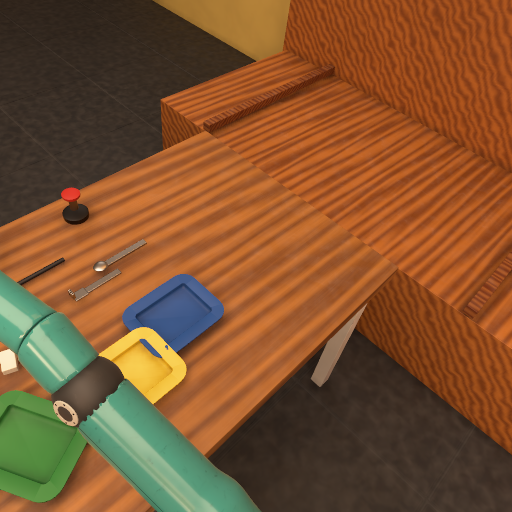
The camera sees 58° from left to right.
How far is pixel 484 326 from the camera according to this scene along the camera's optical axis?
1524 mm

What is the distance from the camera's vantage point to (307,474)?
62.92 inches

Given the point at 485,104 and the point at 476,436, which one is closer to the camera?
the point at 476,436

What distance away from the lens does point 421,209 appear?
1.874 metres

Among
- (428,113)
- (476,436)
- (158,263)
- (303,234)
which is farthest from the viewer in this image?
(428,113)

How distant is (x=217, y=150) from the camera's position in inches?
61.20

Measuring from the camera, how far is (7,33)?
3.333 meters

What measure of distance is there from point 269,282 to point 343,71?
5.558 feet

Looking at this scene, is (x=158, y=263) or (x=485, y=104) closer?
(x=158, y=263)

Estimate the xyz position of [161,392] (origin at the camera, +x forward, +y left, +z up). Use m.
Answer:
(0.968, 0.200, -0.288)

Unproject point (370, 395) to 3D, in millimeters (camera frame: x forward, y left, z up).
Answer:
(1816, -454, -553)

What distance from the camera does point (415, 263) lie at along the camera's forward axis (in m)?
1.675

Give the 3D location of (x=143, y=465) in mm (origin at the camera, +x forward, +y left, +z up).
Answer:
(572, 140, -262)

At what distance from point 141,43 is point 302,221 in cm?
275.5

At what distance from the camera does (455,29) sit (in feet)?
6.458

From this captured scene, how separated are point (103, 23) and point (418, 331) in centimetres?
334.8

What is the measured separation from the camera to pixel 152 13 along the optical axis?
3811 millimetres

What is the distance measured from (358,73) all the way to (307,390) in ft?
5.375

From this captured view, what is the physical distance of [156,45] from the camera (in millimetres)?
3465

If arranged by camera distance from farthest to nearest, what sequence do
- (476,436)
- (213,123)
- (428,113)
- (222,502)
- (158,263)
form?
1. (428,113)
2. (213,123)
3. (476,436)
4. (158,263)
5. (222,502)

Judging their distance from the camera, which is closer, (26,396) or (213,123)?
(26,396)

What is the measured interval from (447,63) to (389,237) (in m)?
0.926

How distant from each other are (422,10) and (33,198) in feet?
6.678
